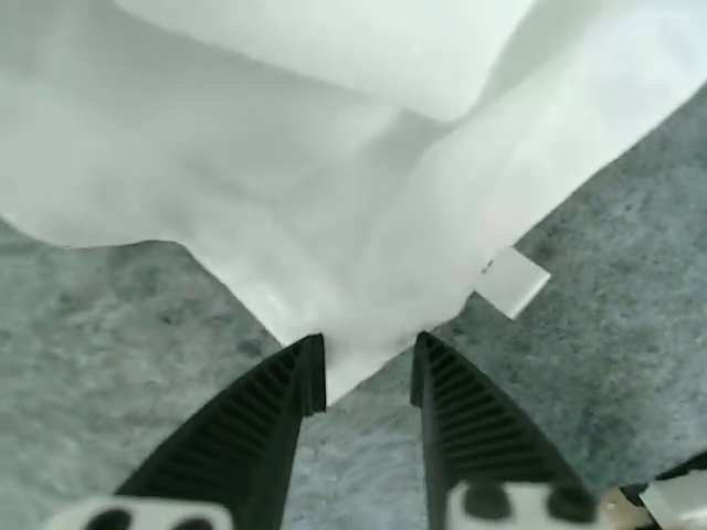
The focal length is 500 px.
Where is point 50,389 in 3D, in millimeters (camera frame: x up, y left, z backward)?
(-38, 93, -155)

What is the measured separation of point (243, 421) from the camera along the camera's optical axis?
9.8 cm

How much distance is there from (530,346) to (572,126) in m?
0.07

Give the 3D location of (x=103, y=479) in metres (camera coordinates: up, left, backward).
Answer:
(-0.075, 0.087, -0.175)

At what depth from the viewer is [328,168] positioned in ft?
0.43

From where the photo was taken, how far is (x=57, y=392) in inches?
6.14

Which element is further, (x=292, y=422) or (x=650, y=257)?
(x=650, y=257)

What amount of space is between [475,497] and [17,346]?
138 millimetres

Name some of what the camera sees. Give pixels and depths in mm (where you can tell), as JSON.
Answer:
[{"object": "white shirt", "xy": [365, 276], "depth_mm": 144}, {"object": "small white tag", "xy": [512, 278]}]

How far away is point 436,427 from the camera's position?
0.314 feet

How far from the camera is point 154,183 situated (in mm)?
128

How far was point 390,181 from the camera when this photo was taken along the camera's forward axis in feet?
0.44

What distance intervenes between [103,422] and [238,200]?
0.09 meters

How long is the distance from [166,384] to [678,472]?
196mm

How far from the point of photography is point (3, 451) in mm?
165

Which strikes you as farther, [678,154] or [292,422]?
[678,154]

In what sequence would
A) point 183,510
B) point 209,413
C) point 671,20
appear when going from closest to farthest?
point 183,510 → point 209,413 → point 671,20

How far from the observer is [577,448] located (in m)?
0.19
